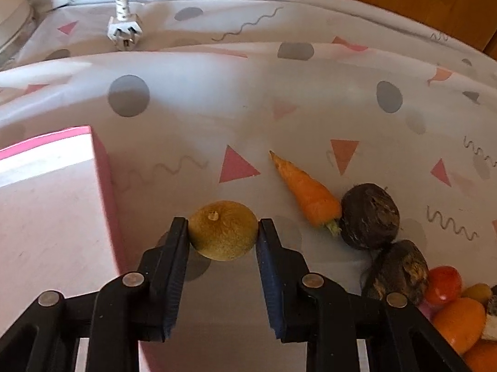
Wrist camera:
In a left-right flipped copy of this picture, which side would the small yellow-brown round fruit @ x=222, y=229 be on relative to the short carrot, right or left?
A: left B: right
B
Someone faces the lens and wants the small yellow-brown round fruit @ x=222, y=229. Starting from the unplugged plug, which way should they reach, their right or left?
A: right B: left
B
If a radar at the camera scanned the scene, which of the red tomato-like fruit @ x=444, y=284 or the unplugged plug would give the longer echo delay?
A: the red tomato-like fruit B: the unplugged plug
B
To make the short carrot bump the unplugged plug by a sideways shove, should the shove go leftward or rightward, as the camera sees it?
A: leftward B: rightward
A
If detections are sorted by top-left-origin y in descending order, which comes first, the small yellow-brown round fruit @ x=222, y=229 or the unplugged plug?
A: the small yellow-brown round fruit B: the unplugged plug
A
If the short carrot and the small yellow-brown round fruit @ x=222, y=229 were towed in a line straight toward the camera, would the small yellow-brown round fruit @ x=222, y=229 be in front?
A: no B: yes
B
